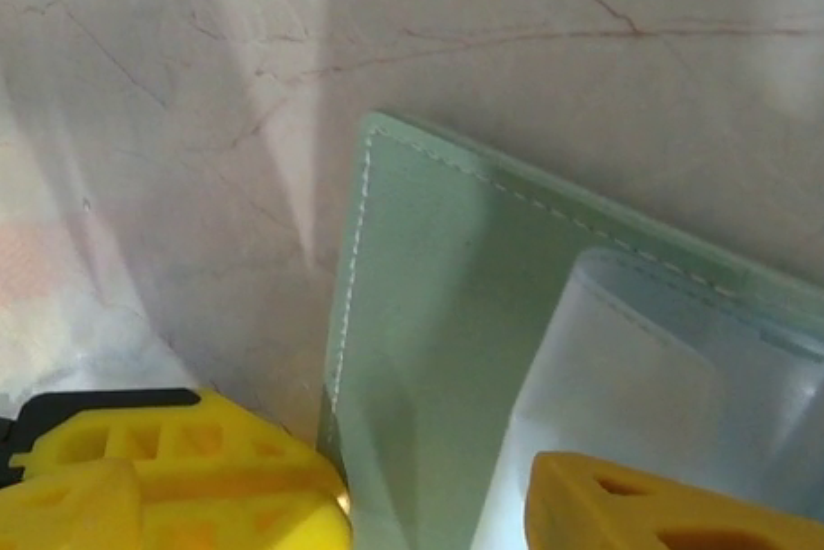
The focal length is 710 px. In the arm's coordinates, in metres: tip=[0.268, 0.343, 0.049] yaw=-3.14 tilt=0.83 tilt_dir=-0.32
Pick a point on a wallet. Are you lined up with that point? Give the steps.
Wallet: at (446, 316)
Where the gripper would land if it went straight down: (489, 404)
Error right in the picture ≈ -0.009 m
Error up in the picture ≈ 0.013 m
Picture right, in the arm's axes = (cos(yaw), sin(yaw)) = (cos(-3.14), sin(-3.14)) = (-1.000, -0.002)
Picture up, in the arm's axes = (-sin(yaw), cos(yaw)) = (0.002, -1.000)
Move = error right × picture right + error up × picture up = -0.009 × (-1.000, -0.002) + 0.013 × (0.002, -1.000) = (0.009, -0.013) m
Goal = tip + move = (0.268, 0.343) + (0.009, -0.013) = (0.277, 0.330) m
Length of the move = √(0.009² + (-0.013)²) = 0.016 m
Lined up (within 0.02 m)? 0.016 < 0.02, so yes
